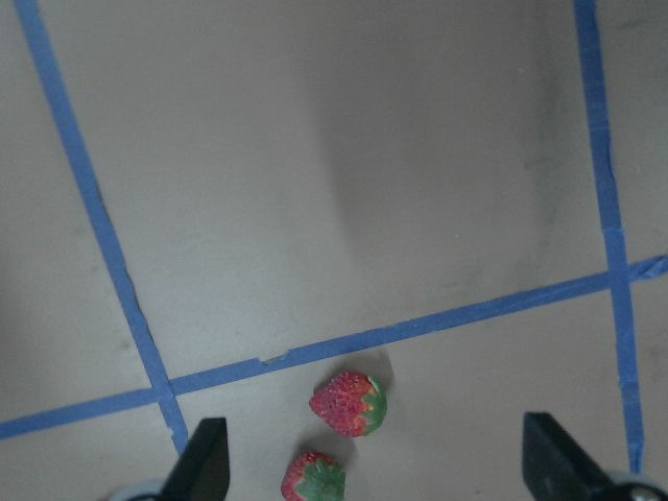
Q: Say how far the surface at (434, 41) is from the surface at (117, 227).
A: About 17.3 cm.
Q: Which sits closer to the camera, the surface at (252, 408) or the surface at (434, 41), in this frame?
A: The surface at (434, 41).
Q: How far is it from the surface at (87, 80) over to the surface at (252, 408)?
A: About 18.0 cm.
Q: Could you estimate how far the surface at (493, 132) is from the camera?
A: About 22.7 cm.
Q: Using depth, how far is the surface at (67, 152) from the surface at (493, 132)?
A: About 20.0 cm.
Q: camera to the surface at (117, 227) distance pls
A: About 23.5 cm.
Q: What's the camera's distance to the surface at (484, 122)?
A: About 22.6 cm.
